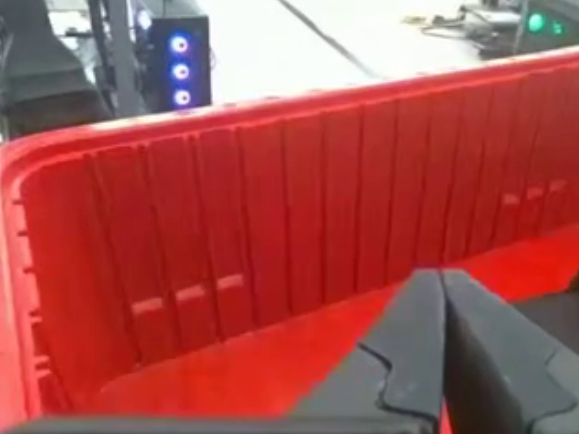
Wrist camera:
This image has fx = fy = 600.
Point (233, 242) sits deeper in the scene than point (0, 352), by 0.22 m.
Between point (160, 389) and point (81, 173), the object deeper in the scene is point (160, 389).
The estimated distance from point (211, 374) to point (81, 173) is 0.19 m.
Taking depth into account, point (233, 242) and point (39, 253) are 0.14 m apart.
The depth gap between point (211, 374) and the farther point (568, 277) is 0.08 m.
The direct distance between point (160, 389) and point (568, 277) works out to 0.39 m.
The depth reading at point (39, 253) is 0.37 m.
